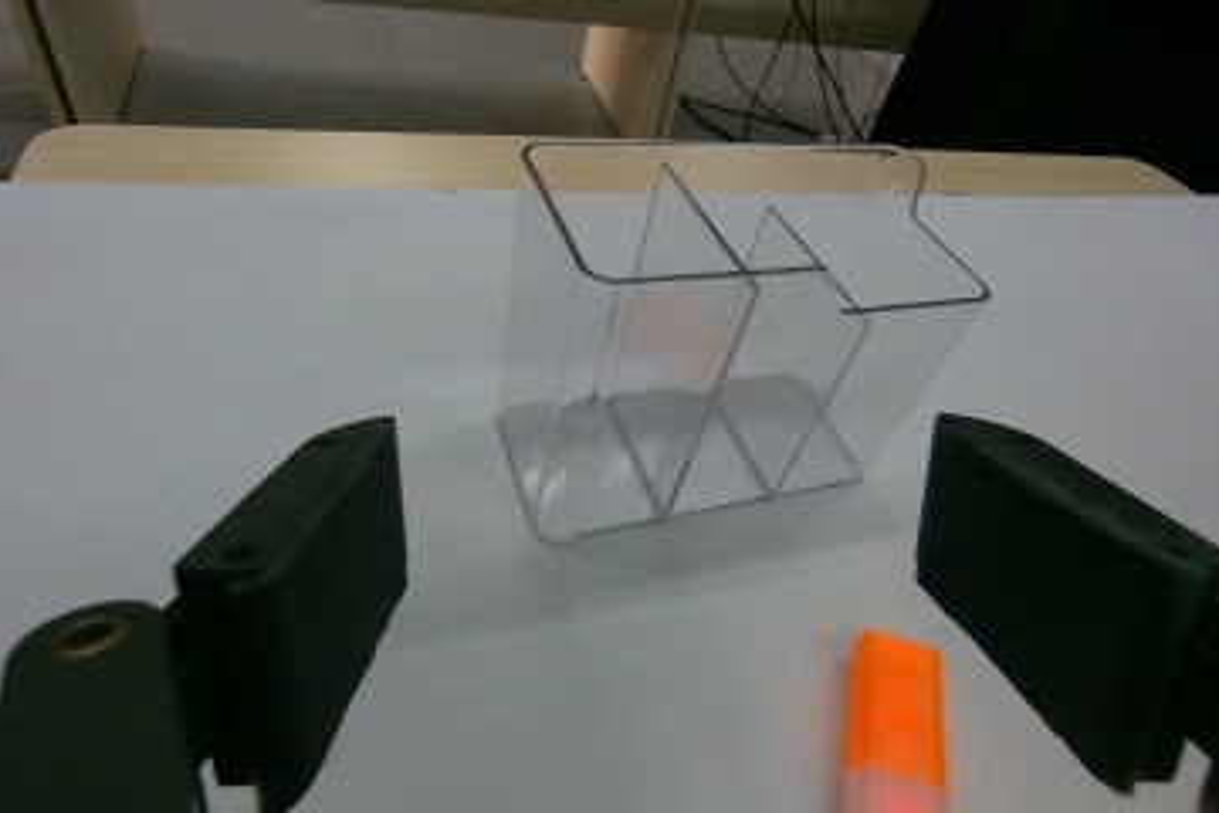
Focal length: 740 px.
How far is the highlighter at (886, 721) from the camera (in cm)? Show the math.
Actual span ~ 2.7 cm
Endpoints: (841, 721), (943, 721)
Apparent span = 943 - 841 = 102 px
Distance = focal length * actual span / apparent span = 740 * 2.7 / 102 = 19.6 cm
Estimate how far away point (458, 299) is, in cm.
30.5
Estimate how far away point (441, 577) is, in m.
0.22
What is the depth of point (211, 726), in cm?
6.4
